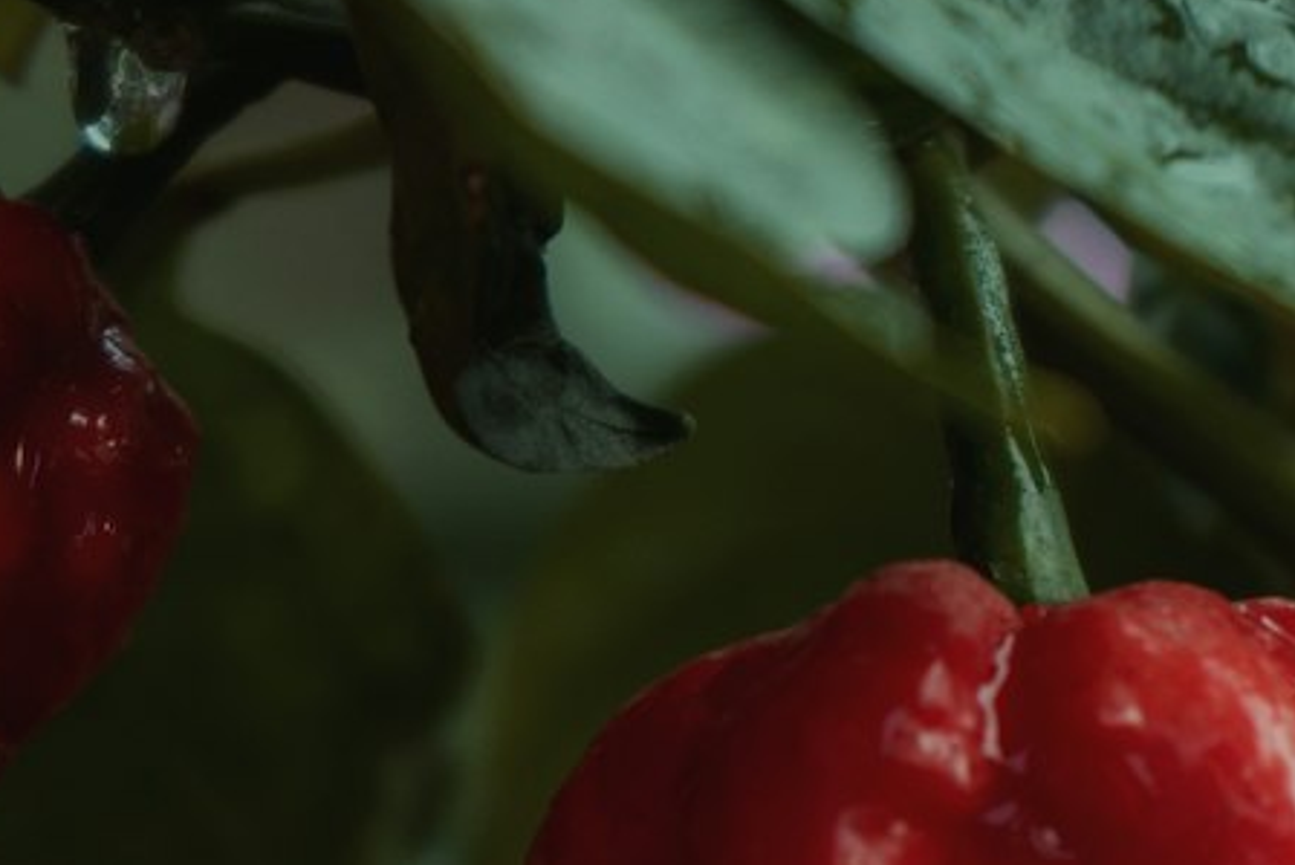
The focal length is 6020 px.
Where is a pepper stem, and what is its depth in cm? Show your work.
Position in the image: (1001, 377)
Opposite edges: (929, 131), (1033, 600)
Size in pixels = √((1033 - 929)² + (600 - 131)²) = 480 px
Actual size ≈ 1.9 cm
Depth = focal length · actual size / size in pixels = 6020 · 1.9 / 480 = 23.8 cm
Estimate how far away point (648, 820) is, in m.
0.25
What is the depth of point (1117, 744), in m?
0.24
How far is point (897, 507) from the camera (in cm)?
34.3
